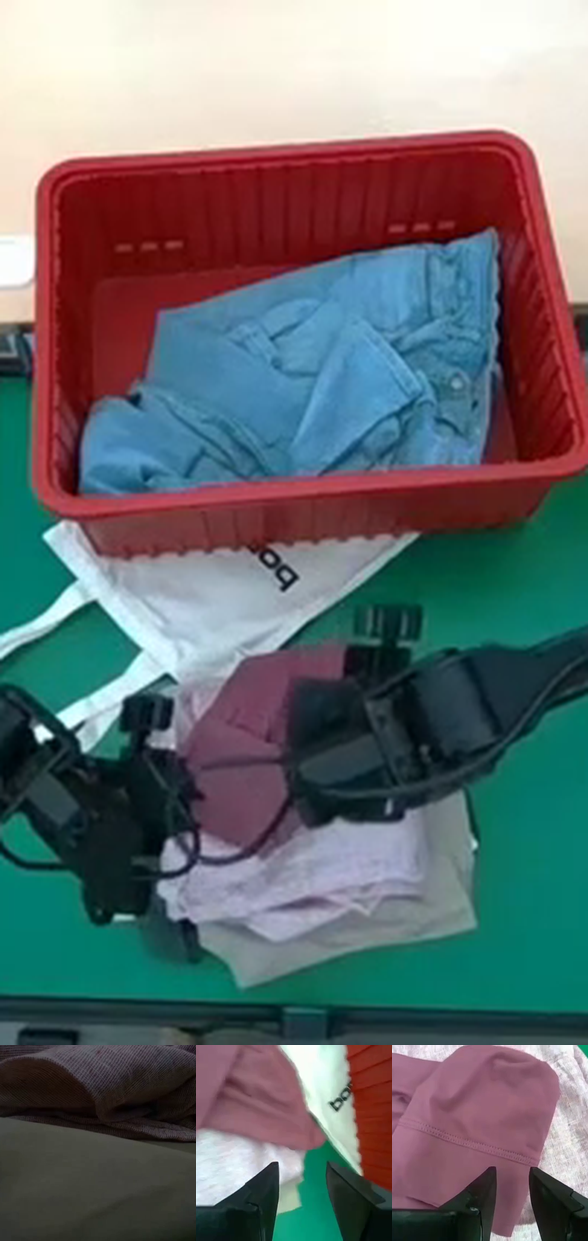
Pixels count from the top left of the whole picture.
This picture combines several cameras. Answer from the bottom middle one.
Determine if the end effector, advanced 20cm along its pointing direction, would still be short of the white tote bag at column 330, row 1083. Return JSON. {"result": true}
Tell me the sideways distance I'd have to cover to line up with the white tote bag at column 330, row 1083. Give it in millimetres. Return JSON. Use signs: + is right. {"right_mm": 75}
